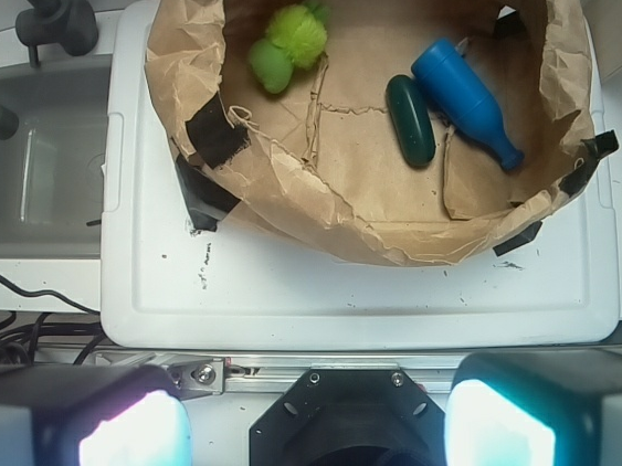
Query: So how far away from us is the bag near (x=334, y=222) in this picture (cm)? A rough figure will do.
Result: Approx. 16 cm
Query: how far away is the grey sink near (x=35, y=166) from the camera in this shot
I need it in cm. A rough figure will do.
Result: Approx. 38 cm
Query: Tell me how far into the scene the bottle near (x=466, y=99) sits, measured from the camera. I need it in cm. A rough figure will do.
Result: Approx. 26 cm
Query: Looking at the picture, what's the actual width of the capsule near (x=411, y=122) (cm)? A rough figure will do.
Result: Approx. 3 cm
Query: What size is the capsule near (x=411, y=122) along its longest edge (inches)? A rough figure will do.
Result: Approx. 3 in
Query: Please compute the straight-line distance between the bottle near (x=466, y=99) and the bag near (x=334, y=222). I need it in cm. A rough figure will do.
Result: Approx. 17 cm
